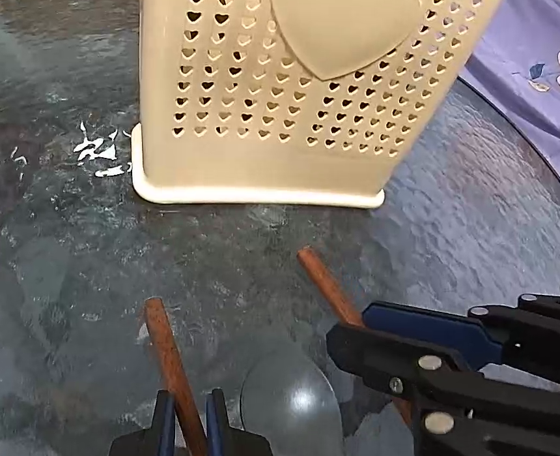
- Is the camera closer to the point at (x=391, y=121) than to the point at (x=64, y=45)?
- yep
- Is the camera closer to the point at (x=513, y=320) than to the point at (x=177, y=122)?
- yep
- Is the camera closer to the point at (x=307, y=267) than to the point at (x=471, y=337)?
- nope
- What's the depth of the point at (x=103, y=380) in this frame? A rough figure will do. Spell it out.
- twelve centimetres
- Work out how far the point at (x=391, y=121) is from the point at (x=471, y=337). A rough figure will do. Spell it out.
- ten centimetres
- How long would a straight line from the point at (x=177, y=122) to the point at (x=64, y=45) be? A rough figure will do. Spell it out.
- twenty-one centimetres
